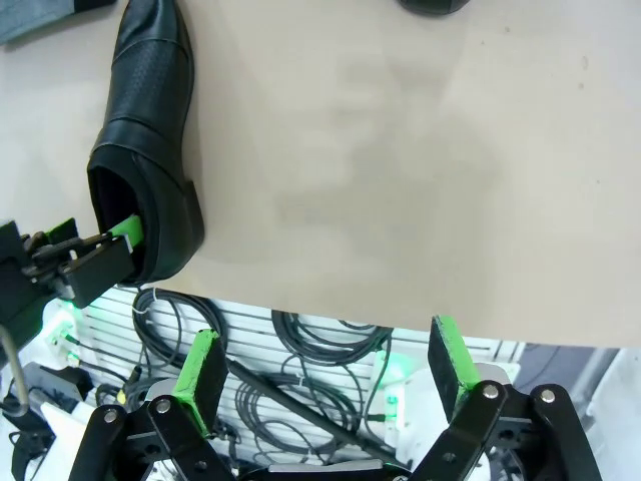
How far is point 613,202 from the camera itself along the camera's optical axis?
264 mm

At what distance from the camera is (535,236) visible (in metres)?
0.294

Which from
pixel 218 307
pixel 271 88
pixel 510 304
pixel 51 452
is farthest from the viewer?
pixel 51 452

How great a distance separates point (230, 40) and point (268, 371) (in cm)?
51.5

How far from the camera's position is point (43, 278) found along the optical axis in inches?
7.76

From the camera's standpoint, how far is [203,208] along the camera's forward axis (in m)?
0.339

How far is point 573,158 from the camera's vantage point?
0.849 ft

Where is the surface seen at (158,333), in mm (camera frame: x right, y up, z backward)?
(-299, -152, -616)

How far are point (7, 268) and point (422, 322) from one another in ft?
1.179

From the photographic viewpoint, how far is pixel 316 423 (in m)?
0.594

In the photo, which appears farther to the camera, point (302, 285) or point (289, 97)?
point (302, 285)

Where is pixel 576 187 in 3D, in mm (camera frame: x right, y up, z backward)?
(232, 57, -268)

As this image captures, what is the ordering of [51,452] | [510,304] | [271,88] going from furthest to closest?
1. [51,452]
2. [510,304]
3. [271,88]

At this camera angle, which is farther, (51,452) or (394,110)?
(51,452)

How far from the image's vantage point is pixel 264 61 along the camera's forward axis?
0.274m

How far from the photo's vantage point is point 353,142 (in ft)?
0.957

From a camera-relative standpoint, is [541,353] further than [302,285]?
Yes

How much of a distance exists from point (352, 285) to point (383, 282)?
3.0 cm

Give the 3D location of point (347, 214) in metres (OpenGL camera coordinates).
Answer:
(0.023, 0.032, -0.318)

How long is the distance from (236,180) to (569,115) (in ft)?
1.002

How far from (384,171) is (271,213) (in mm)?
108

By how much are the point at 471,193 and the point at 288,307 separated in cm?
20.8

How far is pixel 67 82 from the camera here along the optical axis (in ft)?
0.998
